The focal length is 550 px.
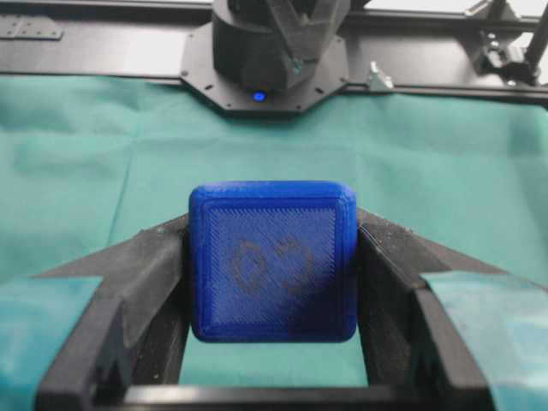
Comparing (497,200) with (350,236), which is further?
(497,200)

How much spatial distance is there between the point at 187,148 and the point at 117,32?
249 mm

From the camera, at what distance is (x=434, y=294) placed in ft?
0.318

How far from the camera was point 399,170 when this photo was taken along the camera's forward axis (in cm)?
57.1

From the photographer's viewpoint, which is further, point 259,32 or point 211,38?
point 211,38

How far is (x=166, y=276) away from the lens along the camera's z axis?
0.407 feet

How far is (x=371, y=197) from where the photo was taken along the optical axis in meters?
0.547

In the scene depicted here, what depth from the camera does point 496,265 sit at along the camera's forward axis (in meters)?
0.501

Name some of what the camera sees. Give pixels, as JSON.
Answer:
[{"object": "block", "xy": [271, 261]}]

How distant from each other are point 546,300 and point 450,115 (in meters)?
0.566

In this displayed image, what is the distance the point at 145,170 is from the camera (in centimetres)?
56.1

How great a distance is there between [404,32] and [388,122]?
19.4 cm

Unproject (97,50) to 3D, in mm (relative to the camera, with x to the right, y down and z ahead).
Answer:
(-215, -195, 698)

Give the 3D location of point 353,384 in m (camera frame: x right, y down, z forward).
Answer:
(0.069, 0.141, 0.423)

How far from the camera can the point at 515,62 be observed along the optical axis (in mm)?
688

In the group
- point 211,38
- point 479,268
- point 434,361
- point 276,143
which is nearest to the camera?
point 434,361

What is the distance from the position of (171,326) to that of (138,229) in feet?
1.282

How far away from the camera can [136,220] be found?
0.521 m
